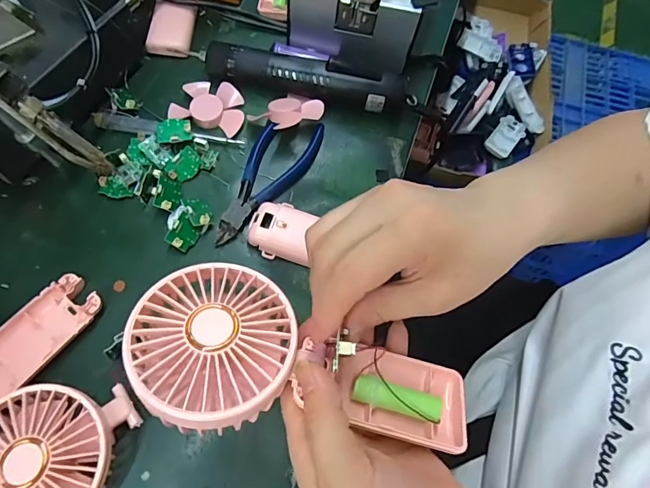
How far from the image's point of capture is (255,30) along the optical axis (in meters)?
0.457

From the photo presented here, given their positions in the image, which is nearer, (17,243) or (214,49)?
(17,243)

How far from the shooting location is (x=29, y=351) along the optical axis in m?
0.315

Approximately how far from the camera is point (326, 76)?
0.406 m

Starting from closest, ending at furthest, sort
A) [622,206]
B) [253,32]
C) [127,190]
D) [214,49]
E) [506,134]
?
[622,206], [127,190], [214,49], [253,32], [506,134]

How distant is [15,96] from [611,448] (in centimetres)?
36.4

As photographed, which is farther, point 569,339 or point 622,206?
point 622,206

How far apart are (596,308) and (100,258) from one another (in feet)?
1.156

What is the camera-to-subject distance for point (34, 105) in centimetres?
24.1

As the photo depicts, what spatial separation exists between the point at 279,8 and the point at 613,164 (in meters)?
0.352

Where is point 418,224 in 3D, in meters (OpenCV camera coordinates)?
(0.043, -0.010, 0.207)

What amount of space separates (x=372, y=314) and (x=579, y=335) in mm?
121

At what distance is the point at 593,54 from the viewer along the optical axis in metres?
0.951

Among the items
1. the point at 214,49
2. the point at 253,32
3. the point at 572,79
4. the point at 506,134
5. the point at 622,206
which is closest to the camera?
the point at 622,206

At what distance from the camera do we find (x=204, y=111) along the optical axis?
1.304 feet

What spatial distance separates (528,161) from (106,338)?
343 millimetres

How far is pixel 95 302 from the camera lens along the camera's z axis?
32.4cm

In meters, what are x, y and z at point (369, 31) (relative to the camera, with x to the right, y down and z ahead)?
(0.041, -0.204, 0.404)

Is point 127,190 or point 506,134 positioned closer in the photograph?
point 127,190

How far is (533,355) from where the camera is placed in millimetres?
322

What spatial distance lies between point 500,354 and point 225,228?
26.6cm

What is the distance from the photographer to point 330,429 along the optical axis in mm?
207

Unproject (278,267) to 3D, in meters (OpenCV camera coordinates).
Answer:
(-0.040, 0.018, 0.362)
